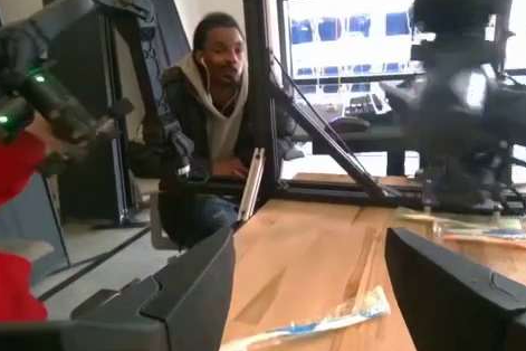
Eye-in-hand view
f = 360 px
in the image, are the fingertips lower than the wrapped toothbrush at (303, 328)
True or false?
False.
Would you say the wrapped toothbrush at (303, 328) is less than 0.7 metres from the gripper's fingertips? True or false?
True.
